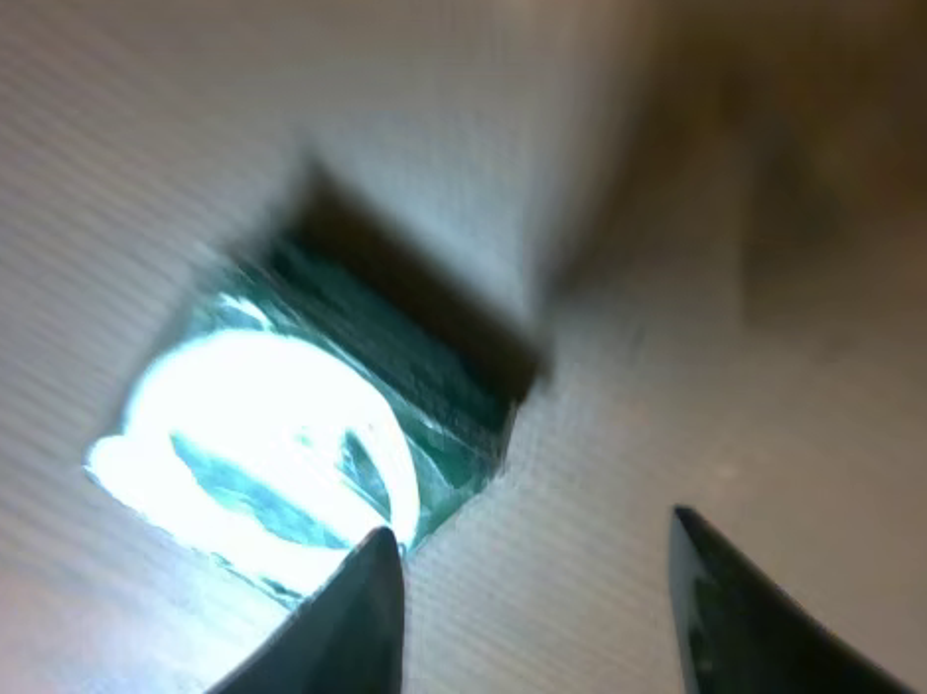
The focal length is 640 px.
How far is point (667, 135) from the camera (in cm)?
11.7
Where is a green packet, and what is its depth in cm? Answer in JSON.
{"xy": [310, 430], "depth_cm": 13.5}
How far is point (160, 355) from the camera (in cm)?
14.6
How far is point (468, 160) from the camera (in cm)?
12.3
